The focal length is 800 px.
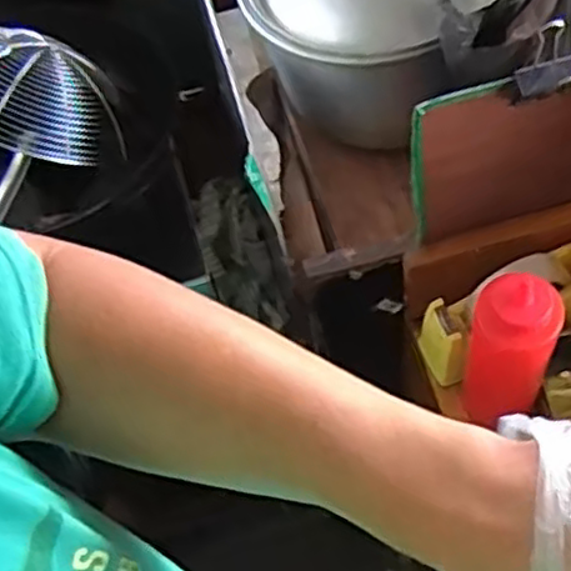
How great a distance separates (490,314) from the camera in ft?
1.829

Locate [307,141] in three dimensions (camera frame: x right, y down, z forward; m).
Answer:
(0.033, -0.181, 1.024)

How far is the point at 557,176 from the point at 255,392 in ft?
1.500

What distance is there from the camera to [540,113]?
0.599 metres

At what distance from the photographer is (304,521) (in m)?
1.482

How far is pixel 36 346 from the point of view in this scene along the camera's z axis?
0.361 meters

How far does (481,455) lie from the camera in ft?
0.967

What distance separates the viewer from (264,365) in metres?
0.341

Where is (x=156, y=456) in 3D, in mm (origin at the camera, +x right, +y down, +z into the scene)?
(-56, 78, 368)

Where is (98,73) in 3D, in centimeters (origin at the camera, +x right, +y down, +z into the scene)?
(-19.7, -22.8, 90.6)

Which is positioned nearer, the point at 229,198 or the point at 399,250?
the point at 399,250

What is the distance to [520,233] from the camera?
713 millimetres

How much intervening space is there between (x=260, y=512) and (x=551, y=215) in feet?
3.136

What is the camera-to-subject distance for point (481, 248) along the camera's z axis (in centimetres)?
70.4

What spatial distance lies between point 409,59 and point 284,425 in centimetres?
60.7

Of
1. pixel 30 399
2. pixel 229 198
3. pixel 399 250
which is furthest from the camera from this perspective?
pixel 229 198

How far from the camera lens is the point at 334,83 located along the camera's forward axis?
881 millimetres

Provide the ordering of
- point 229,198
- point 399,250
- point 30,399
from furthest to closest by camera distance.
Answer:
point 229,198
point 399,250
point 30,399

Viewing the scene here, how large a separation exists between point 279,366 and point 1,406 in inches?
4.75

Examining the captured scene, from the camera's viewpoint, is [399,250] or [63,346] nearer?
[63,346]

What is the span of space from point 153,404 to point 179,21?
75.5 cm

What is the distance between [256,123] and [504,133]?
1524 millimetres
